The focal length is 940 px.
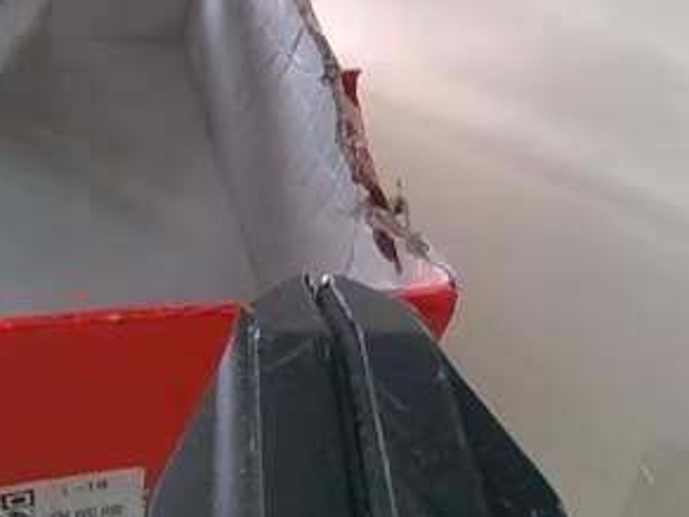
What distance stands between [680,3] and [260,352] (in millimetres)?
392

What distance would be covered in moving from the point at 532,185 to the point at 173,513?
0.828 ft

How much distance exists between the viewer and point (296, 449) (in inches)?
2.42

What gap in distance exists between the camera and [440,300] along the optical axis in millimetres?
147

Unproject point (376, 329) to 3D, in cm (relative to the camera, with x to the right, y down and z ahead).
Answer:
(0.2, 0.6, 7.6)

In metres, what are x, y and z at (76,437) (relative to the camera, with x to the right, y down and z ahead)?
(-0.042, 0.028, 0.142)

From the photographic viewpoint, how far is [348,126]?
180 millimetres

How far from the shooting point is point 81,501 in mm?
155

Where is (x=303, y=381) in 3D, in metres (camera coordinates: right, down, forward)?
(-0.003, 0.009, 0.068)

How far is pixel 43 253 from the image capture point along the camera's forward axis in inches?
8.64

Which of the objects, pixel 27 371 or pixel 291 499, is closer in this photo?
pixel 291 499

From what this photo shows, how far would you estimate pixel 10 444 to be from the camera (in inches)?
5.40

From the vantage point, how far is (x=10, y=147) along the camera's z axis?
24.0 cm

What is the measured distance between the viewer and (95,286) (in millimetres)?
217

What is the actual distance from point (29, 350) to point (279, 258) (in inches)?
3.71

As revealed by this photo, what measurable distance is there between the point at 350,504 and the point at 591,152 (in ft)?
0.917

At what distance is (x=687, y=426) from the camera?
25.2 centimetres

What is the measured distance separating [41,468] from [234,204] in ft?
0.378

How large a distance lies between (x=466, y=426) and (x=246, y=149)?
6.83 inches
